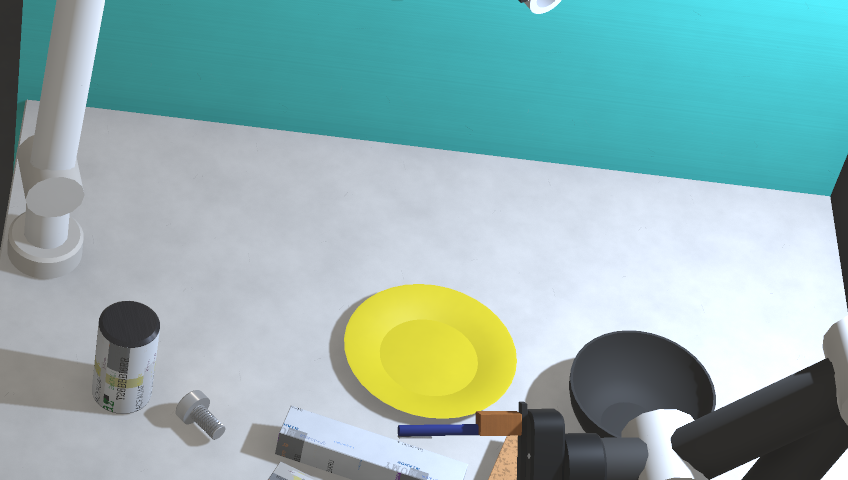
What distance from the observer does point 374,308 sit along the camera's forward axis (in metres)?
2.832

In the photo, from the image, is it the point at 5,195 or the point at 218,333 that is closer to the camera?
the point at 218,333

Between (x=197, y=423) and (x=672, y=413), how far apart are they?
549 millimetres

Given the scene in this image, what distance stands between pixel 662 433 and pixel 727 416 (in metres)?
0.072

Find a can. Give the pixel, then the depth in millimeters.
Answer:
(125,357), 2610 millimeters

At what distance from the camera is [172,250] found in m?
2.861

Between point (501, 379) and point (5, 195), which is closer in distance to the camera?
point (501, 379)

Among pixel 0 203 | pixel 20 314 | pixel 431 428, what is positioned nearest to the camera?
pixel 431 428

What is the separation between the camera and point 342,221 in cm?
293.8

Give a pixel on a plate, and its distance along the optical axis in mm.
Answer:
(430, 351), 2815 mm

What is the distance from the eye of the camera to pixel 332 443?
265.4 centimetres

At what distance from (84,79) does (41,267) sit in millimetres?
278

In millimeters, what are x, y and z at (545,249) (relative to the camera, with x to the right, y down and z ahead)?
(148, 12, 2962)

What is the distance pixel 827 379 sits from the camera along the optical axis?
2.335 meters

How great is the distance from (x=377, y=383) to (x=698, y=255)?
1.576 feet

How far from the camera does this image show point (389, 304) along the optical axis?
2842 millimetres

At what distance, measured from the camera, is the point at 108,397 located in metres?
2.664

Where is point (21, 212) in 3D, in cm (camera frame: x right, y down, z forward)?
(-47.3, -3.2, 286.3)

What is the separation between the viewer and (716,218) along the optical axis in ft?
9.997
